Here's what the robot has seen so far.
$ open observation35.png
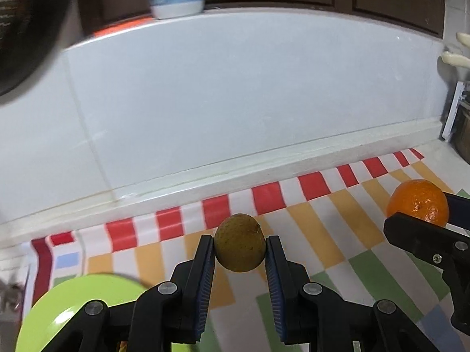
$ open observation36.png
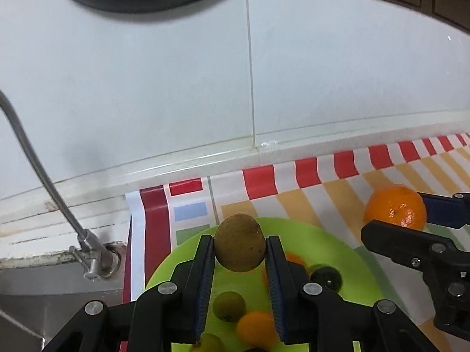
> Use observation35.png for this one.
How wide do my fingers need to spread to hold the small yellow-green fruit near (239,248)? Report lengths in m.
0.024 m.
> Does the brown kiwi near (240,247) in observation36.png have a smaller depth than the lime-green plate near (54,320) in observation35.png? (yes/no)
Yes.
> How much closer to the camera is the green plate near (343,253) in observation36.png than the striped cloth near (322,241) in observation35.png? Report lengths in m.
0.067 m.
